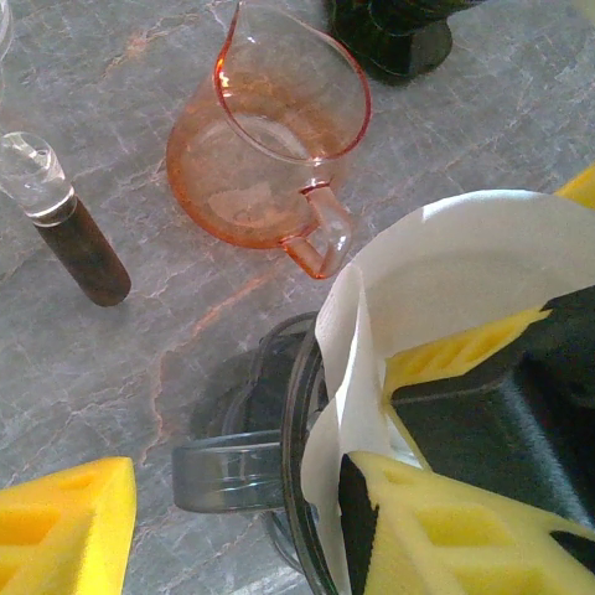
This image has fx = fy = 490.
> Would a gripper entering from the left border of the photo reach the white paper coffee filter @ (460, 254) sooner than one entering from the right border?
no
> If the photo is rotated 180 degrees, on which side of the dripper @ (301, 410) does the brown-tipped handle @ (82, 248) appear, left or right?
right
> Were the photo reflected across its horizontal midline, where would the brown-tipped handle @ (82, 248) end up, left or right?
left
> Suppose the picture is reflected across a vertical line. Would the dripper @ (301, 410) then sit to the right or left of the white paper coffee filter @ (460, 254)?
right
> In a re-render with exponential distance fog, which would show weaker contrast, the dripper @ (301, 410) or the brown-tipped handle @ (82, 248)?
the brown-tipped handle
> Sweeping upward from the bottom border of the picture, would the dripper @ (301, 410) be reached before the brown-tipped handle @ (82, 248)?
yes
